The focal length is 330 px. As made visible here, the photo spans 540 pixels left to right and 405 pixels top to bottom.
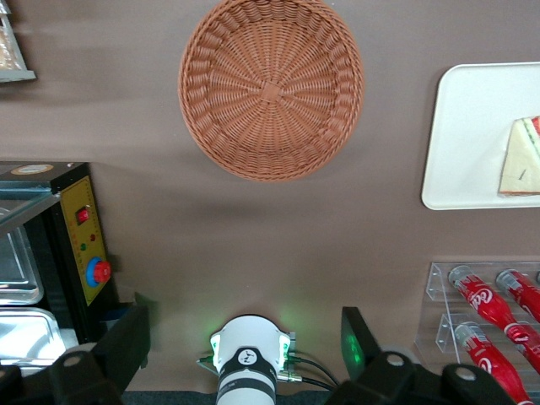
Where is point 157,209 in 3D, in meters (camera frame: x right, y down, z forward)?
(-0.230, 0.005, 0.654)

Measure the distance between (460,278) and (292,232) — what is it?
1.186 ft

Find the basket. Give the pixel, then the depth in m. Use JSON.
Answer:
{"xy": [271, 89], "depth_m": 0.555}

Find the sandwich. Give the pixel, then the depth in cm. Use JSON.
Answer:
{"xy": [521, 156], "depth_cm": 57.4}

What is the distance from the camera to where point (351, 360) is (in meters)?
0.127

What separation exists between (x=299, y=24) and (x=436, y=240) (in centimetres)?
49.8

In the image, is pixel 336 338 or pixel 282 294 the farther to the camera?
pixel 336 338

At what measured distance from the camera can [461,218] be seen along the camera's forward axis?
2.171 feet

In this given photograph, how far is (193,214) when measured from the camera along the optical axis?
2.159ft

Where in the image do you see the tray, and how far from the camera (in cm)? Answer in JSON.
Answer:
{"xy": [473, 136], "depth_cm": 59.7}

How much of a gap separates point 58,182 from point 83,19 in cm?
26.5

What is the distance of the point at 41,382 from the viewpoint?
0.100m

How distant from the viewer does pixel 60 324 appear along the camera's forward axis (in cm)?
60.9

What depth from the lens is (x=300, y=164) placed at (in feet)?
1.891

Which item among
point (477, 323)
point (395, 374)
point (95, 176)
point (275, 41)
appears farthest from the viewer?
point (477, 323)

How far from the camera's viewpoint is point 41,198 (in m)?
0.491

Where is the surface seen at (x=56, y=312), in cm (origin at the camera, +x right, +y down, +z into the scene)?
(-39.6, 19.4, 59.8)

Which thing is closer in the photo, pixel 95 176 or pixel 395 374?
pixel 395 374

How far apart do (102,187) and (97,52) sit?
9.53 inches

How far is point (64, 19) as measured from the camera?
523 millimetres
